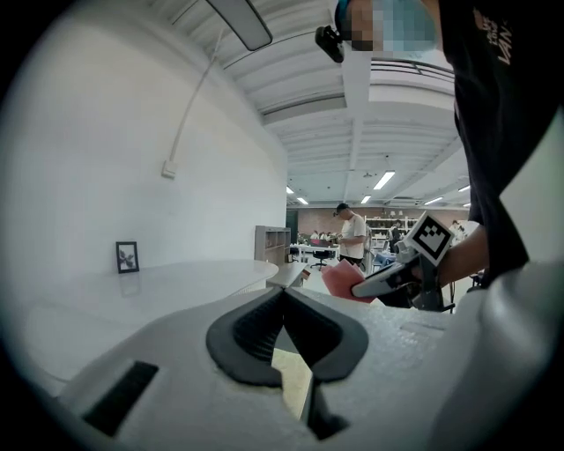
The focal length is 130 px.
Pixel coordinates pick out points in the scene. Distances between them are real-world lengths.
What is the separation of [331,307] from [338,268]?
0.185m

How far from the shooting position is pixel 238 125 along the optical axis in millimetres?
1183

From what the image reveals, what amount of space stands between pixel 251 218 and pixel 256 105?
1.554 meters

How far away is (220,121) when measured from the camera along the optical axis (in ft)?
3.155

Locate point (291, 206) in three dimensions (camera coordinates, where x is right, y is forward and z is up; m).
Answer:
(0.345, 5.128, 0.632)

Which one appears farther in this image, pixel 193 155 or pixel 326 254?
pixel 326 254

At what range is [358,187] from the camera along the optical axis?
4271mm

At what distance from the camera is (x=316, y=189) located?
4901 mm

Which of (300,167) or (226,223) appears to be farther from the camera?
(300,167)

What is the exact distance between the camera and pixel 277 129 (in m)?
1.950

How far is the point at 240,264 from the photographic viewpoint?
2.938 ft

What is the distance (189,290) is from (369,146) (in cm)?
318.4

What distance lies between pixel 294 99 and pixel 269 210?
1.540 metres

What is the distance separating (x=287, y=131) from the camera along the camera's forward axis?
2003 mm

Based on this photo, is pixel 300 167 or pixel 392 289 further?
pixel 300 167

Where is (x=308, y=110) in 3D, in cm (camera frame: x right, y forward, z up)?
(32.8, 133.5, 139.4)

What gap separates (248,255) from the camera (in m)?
1.435

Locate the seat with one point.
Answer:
(292,378)
